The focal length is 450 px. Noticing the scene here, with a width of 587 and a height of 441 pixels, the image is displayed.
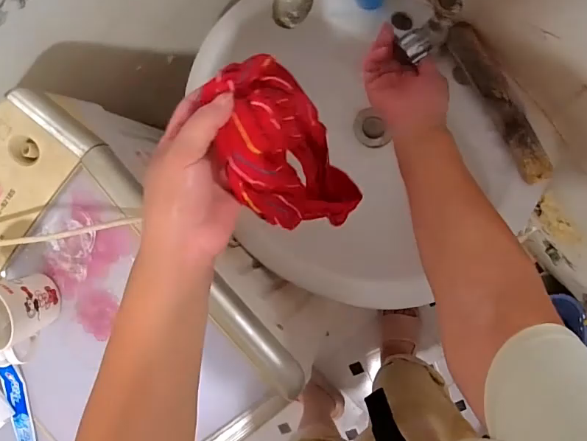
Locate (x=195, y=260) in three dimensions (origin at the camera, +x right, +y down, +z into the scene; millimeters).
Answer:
(-63, 25, 287)

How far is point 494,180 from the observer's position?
0.512 m

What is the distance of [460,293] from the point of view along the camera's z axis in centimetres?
32.8

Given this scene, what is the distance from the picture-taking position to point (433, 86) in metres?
0.442

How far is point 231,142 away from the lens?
0.311 meters

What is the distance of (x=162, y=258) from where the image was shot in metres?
0.277

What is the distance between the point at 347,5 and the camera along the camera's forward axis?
21.78 inches

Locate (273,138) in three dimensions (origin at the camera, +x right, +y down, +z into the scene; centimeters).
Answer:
(-1.4, -5.8, 31.5)

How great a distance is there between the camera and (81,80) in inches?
23.50

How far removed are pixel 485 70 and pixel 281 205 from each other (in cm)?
30.5

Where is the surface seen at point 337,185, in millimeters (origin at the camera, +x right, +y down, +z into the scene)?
(52, -42, 534)

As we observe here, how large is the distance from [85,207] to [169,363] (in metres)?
0.259

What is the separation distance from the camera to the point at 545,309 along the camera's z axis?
1.037 feet

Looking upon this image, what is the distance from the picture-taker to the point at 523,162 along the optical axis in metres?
0.489
